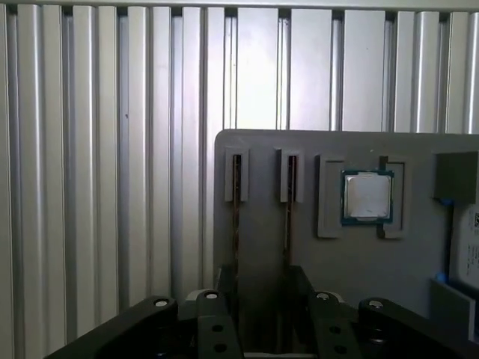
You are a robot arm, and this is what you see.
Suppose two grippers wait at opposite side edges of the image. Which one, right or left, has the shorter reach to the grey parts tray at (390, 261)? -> right
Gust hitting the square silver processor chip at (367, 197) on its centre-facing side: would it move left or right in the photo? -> right
